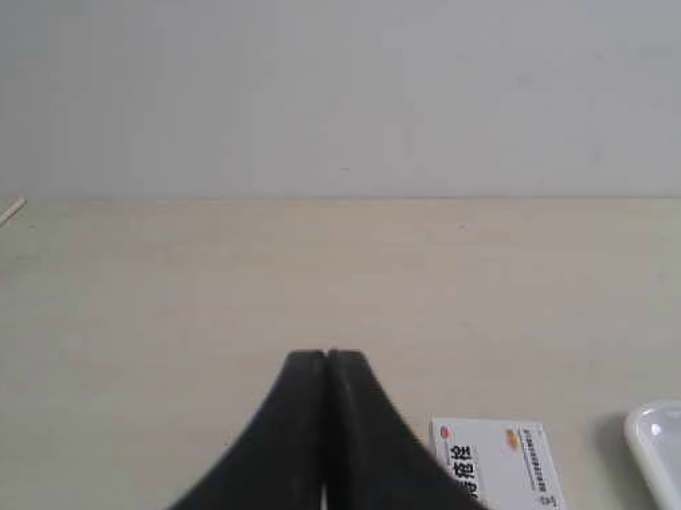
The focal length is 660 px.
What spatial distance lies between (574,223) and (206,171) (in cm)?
36.7

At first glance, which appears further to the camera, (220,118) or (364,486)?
(220,118)

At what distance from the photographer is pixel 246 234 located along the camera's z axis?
0.634 meters

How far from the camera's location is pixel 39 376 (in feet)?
1.493

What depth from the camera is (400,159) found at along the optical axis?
26.06 inches

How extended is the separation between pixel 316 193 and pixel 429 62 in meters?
0.177

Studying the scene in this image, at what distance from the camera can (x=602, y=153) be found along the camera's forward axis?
0.654 metres

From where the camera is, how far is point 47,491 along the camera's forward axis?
1.213 feet

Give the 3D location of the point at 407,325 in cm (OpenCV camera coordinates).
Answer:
(5.0, 5.3, 49.8)

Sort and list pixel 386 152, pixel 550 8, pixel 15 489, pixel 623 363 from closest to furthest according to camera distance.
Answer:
pixel 15 489
pixel 623 363
pixel 550 8
pixel 386 152

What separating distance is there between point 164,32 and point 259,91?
0.330 ft

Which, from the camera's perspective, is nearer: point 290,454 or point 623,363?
point 290,454

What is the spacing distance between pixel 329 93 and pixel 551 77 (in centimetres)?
20.6

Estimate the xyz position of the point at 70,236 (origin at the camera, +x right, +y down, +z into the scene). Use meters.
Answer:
(-0.262, -0.018, 0.638)

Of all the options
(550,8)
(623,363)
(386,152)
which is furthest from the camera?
(386,152)

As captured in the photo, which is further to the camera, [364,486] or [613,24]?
[613,24]

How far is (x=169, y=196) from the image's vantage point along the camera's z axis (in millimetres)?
694

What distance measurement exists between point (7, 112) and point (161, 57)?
0.171 metres

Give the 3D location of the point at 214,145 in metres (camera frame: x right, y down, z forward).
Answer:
(-0.127, -0.110, 0.658)

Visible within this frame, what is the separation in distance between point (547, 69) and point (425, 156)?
13.8 cm

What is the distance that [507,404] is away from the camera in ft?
1.388

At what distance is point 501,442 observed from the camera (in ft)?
1.296

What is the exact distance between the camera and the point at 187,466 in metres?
0.382
